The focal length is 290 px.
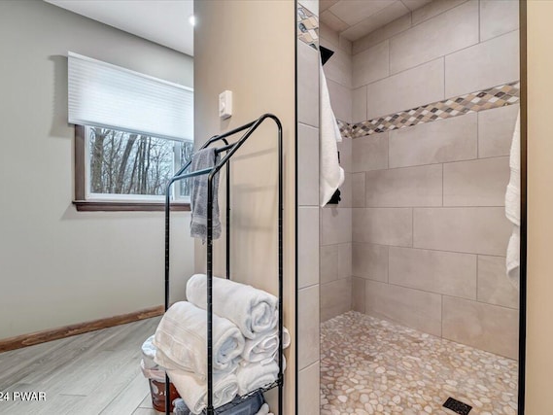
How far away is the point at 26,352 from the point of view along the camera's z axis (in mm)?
2003

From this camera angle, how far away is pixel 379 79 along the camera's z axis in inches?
92.9

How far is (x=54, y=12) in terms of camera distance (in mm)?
2227

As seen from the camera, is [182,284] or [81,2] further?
[182,284]

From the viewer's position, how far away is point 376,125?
2383 millimetres

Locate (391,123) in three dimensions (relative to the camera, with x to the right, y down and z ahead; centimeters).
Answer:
(92, -67, 228)

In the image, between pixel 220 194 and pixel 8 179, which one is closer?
pixel 220 194

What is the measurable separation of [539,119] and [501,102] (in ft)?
4.14

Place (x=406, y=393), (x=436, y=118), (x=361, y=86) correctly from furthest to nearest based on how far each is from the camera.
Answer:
(x=361, y=86) > (x=436, y=118) > (x=406, y=393)

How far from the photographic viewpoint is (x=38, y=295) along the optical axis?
2.15 metres

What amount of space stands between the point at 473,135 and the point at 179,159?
100 inches

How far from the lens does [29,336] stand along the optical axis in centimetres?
209

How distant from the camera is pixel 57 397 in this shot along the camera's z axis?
1521 mm

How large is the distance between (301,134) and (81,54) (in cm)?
225

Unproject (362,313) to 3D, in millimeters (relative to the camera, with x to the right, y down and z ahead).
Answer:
(759, 925, 2491)

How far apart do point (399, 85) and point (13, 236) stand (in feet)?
10.0

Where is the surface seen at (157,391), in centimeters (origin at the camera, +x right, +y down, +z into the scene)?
(-55, 86, 136)

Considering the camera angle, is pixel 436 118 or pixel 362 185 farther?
pixel 362 185

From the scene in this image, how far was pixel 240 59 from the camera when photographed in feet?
4.30

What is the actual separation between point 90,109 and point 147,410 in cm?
216

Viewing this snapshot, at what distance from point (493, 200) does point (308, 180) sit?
133 centimetres

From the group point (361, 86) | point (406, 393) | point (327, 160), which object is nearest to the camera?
point (327, 160)

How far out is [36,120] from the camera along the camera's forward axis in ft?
7.06
